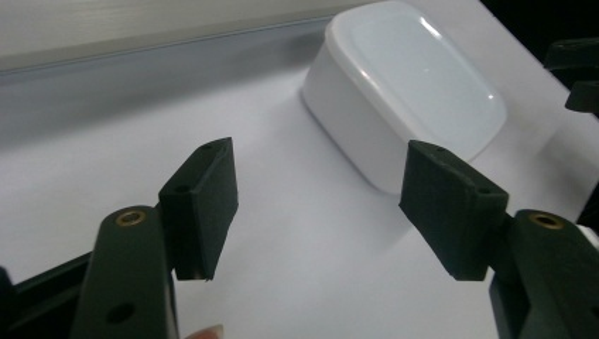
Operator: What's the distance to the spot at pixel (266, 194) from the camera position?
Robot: That's 188 millimetres.
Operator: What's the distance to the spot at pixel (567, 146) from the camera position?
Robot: That's 366 millimetres.
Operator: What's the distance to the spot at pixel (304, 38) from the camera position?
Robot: That's 269 millimetres.
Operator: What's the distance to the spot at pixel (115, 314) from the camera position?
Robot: That's 49 millimetres.
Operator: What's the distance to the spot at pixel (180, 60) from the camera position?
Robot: That's 210 millimetres.
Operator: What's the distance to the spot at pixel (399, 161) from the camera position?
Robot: That's 195 millimetres.
